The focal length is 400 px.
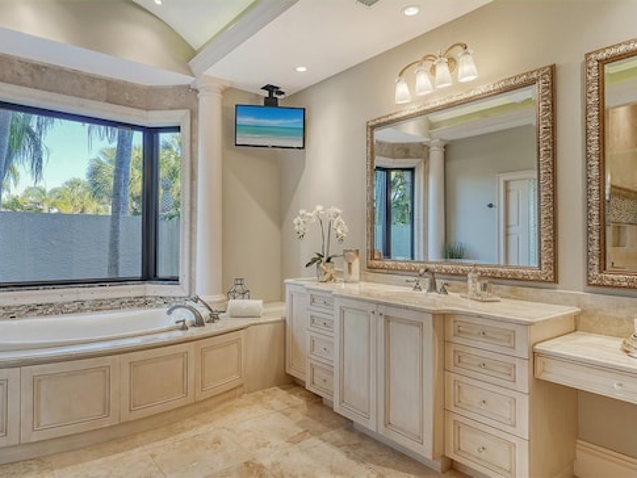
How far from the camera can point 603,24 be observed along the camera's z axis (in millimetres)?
2052

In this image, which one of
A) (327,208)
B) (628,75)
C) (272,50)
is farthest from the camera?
(327,208)

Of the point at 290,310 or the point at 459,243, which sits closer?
the point at 459,243

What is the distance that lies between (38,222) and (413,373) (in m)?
3.43

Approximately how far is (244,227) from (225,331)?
1.33 meters

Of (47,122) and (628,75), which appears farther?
(47,122)

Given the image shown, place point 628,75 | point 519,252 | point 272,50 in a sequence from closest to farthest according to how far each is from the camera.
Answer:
1. point 628,75
2. point 519,252
3. point 272,50

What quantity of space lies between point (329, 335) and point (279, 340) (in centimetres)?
67

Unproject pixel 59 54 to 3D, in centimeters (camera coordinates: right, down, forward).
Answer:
(-206, -147, 316)

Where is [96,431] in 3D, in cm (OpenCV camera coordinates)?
(-140, 121, 250)

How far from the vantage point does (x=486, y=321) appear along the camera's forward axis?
6.61 ft

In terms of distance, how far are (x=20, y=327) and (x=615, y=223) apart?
405 centimetres

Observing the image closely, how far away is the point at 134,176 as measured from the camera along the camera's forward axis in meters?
4.03

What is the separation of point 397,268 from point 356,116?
135 cm

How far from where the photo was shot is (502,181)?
8.10 ft

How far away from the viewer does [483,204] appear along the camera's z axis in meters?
2.56

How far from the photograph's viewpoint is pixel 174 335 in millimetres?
2858

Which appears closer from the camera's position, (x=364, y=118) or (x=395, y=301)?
(x=395, y=301)

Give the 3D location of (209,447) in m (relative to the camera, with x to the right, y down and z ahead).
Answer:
(-0.67, 1.28, 2.45)

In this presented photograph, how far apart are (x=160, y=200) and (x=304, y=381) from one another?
2308 millimetres

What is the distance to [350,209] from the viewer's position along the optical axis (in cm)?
352

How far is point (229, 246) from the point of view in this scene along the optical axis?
13.3 ft

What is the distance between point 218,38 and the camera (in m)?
3.22
